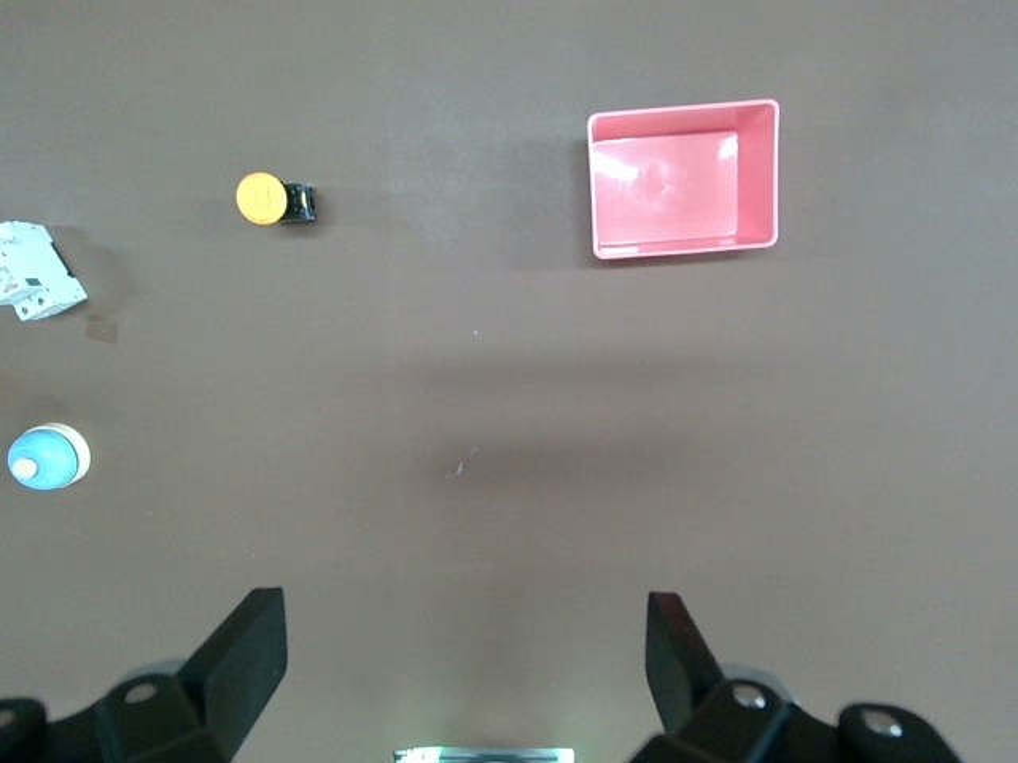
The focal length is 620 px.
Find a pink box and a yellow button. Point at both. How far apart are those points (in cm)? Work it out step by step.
Pink box: pixel (684, 175), depth ≈ 53.5 cm
Yellow button: pixel (260, 191), depth ≈ 47.1 cm
Gap in the image plane ≈ 34.6 cm
Depth gap = 53.5 − 47.1 = 6.4 cm
Distance = √(gap in the image plane² + depth gap²) = √(34.6² + 6.4²) = 35.2 cm
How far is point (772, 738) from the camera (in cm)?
9.6
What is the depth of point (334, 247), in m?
0.55
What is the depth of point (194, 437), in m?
0.60
